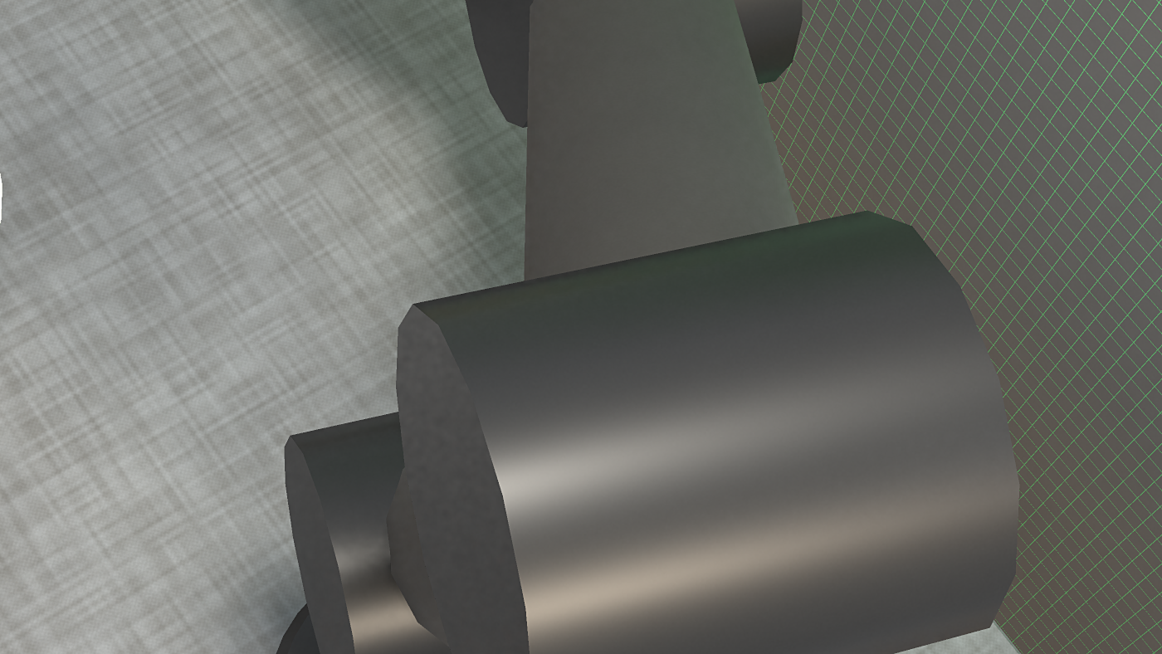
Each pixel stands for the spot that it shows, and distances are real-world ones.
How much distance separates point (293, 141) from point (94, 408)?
5.49 inches

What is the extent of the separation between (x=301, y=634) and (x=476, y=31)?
0.214 m

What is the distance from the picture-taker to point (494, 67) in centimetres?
69.6

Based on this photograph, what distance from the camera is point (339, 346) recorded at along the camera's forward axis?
0.802 meters

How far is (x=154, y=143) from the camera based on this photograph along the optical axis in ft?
2.719

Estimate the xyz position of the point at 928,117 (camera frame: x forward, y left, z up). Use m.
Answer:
(0.797, -0.133, 0.080)

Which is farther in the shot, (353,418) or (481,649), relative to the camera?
(353,418)

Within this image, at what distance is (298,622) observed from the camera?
0.716 m

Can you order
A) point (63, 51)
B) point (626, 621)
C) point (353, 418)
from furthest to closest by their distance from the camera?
point (63, 51), point (353, 418), point (626, 621)

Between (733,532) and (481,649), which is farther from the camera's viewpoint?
(481,649)

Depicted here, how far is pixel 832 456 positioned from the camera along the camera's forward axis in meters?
0.349

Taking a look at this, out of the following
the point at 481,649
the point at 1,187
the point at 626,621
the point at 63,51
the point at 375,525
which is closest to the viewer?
the point at 626,621

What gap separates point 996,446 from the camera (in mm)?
357

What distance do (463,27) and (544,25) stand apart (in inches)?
11.63

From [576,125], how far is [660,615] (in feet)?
0.562

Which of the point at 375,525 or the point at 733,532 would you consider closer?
the point at 733,532

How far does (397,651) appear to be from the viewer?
536 millimetres

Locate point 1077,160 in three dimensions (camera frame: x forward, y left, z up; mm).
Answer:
(736, -175, 59)

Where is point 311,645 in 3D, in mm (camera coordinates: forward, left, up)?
(711, 92, -109)

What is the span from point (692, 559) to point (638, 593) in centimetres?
1.0

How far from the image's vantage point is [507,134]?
857mm

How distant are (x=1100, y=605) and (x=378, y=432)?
0.420m

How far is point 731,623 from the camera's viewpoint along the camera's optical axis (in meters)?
0.350
